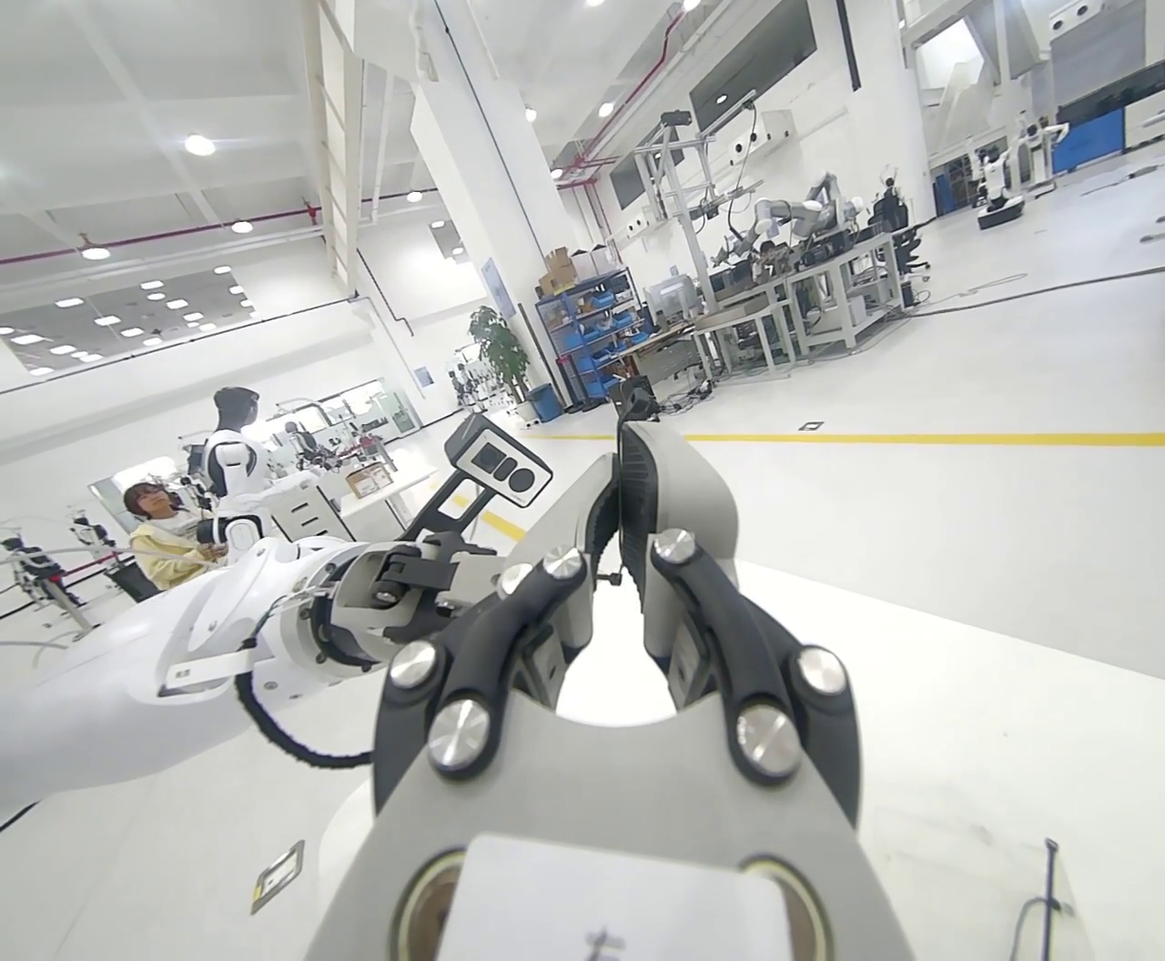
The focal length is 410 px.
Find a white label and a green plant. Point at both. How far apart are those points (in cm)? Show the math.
White label: pixel (528, 899), depth ≈ 4.4 cm
Green plant: pixel (491, 331), depth ≈ 551.4 cm
Difference in the image plane ≈ 238.0 cm
Depth difference = 551.4 - 4.4 = 547.0 cm
Straight-line distance = √(difference in the image plane² + depth difference²) = √(238.0² + 547.0²) = 596.5 cm
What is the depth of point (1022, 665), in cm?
35.7
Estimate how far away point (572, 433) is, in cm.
479.7
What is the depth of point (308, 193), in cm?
651.6
